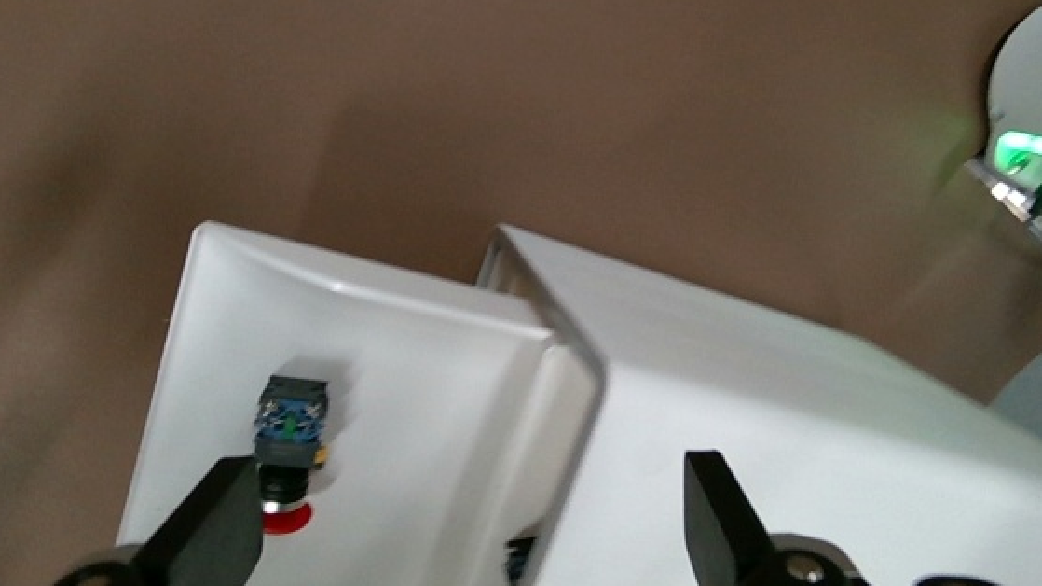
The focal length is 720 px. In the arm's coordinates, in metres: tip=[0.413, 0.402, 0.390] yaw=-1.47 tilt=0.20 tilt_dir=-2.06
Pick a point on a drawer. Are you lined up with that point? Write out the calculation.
Drawer: at (217, 312)
Where the gripper would land: (414, 164)
Error right in the image ~ -0.110 m
Error up in the image ~ -0.044 m
Image right, in the arm's axes = (cos(yaw), sin(yaw)) = (cos(-1.47), sin(-1.47)) = (0.101, -0.995)
Image up, in the arm's axes = (-sin(yaw), cos(yaw)) = (0.995, 0.101)
Move = error right * image right + error up * image up = -0.110 * (0.101, -0.995) + (-0.044) * (0.995, 0.101) = (-0.055, 0.105) m
Goal = tip + move = (0.413, 0.402) + (-0.055, 0.105) = (0.358, 0.507) m
Distance to move = sqrt((-0.055)**2 + 0.105**2) = 0.119 m
Lined up (within 0.02 m)? 0.119 >= 0.02, so no
